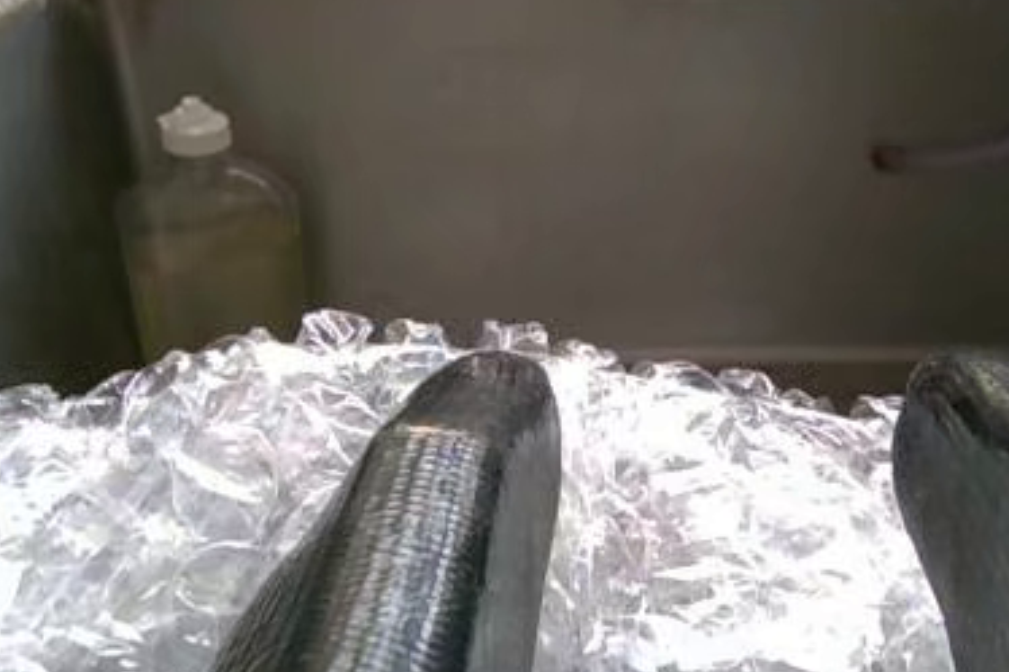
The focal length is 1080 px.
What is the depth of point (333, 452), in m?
0.12
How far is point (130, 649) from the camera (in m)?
0.10
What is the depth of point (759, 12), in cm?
53.1
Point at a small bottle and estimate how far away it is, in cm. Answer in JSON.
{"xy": [211, 225], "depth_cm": 49.3}
